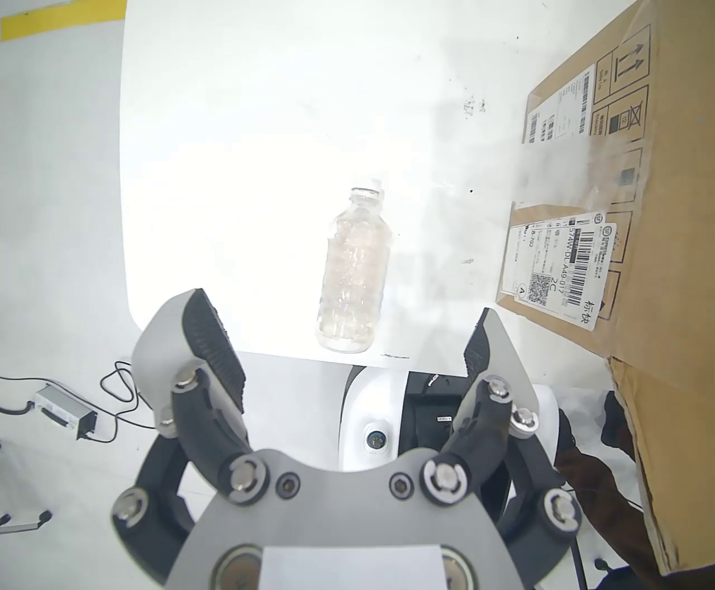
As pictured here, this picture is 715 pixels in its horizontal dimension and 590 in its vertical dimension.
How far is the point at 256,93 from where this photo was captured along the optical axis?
286mm

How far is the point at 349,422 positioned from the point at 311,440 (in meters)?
0.697

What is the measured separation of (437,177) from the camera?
29.6 cm

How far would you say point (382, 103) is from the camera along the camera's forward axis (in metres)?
0.282

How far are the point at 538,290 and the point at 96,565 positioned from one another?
100.10 inches

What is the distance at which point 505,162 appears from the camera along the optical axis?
0.288 m

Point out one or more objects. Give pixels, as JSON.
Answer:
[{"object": "clear bottle", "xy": [353, 274]}]

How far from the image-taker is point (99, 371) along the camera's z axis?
107.3 centimetres

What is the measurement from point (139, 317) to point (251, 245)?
7.51 inches

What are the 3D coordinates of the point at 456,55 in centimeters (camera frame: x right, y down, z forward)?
(11.6, -25.8, 26.7)

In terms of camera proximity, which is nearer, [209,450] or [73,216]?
[209,450]

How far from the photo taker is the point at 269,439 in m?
1.095

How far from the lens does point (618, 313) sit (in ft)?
0.505

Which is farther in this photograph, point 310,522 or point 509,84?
point 509,84

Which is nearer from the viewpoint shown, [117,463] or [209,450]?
[209,450]

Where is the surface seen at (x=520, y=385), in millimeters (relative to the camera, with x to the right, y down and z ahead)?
(60, 30, 90)

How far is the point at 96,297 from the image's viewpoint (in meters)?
1.009

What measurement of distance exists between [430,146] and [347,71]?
0.121 meters
